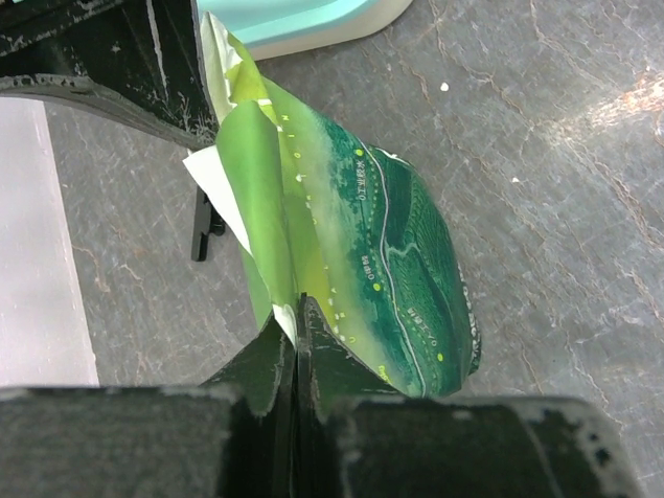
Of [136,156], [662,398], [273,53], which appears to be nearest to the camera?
[662,398]

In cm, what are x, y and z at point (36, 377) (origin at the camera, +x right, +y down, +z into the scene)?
(-38.3, 16.6, 55.6)

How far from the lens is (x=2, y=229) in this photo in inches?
22.67

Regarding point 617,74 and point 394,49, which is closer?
point 617,74

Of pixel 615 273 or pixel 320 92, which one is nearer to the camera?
pixel 615 273

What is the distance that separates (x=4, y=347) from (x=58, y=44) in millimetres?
546

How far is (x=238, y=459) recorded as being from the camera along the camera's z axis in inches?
1.46

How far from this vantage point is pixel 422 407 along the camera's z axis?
0.112 feet

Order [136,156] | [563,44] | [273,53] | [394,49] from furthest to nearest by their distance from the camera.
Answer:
1. [136,156]
2. [273,53]
3. [394,49]
4. [563,44]

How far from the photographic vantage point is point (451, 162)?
383mm

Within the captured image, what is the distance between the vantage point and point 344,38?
0.403 m

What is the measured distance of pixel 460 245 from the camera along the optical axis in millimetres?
380

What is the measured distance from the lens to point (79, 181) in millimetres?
622

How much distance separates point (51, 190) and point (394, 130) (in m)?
0.533

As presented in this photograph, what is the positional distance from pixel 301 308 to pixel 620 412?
306 millimetres

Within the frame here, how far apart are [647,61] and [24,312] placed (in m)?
0.703

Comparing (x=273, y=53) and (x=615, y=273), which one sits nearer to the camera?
(x=615, y=273)

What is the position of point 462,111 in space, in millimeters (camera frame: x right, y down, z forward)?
(107, -113, 378)

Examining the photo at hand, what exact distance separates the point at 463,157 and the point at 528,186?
55 millimetres

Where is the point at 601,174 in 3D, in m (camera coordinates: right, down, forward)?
(0.193, -0.054, 0.334)

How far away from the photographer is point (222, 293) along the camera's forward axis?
0.501 meters

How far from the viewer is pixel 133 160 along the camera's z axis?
56.9 centimetres

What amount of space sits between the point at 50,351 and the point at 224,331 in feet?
0.895
